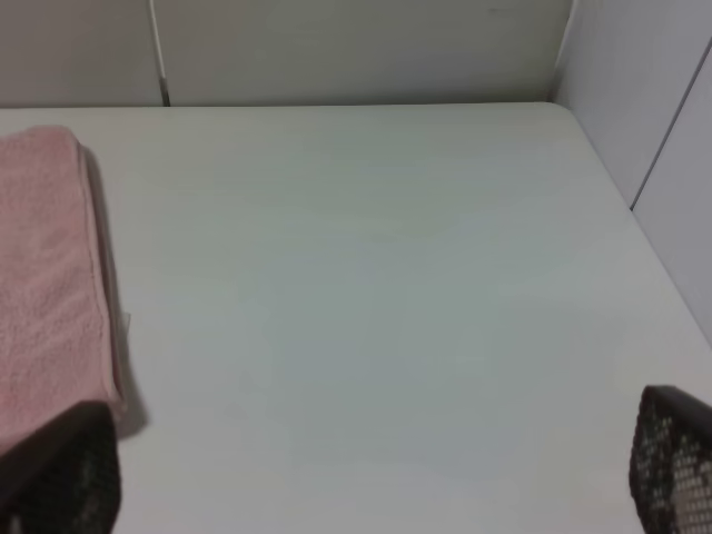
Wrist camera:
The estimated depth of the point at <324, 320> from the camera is 48.3 cm.
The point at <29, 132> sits 59.9 cm from the camera.
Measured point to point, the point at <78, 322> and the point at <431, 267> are 25.6 cm apart.
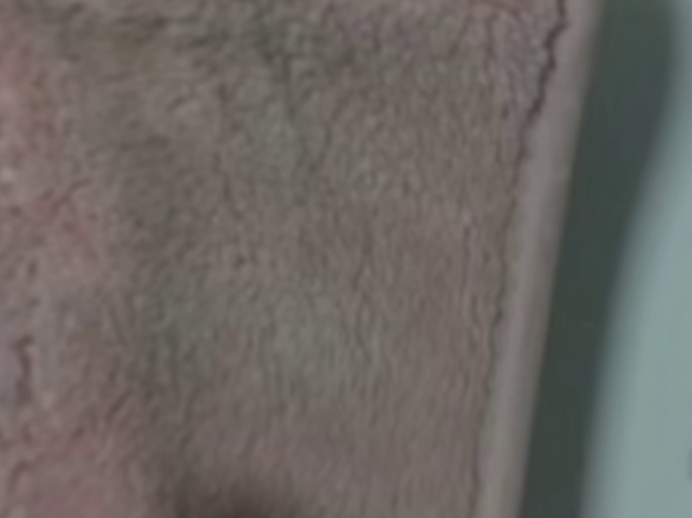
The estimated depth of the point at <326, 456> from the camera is 16.3 cm.
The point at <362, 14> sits 15.0 cm from the camera.
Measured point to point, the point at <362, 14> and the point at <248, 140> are 2.3 cm apart.
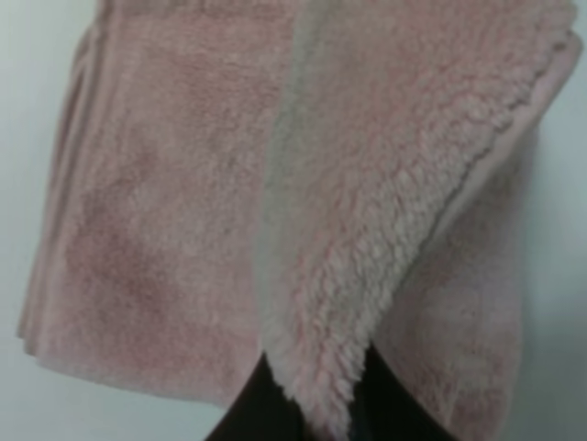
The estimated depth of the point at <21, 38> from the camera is 21.8 cm.
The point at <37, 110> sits 22.2 cm from the camera.
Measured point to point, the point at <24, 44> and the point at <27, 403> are 14.9 cm apart.
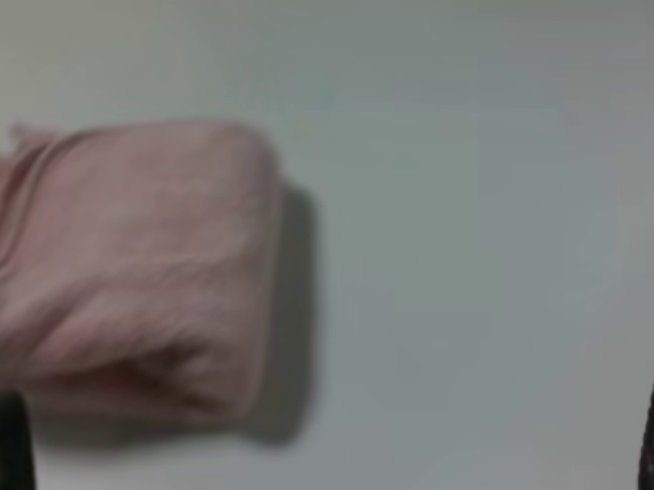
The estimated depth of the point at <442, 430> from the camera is 39.8 cm.
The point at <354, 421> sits 40.1 cm from the camera.
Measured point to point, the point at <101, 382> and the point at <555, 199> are 28.3 cm apart.
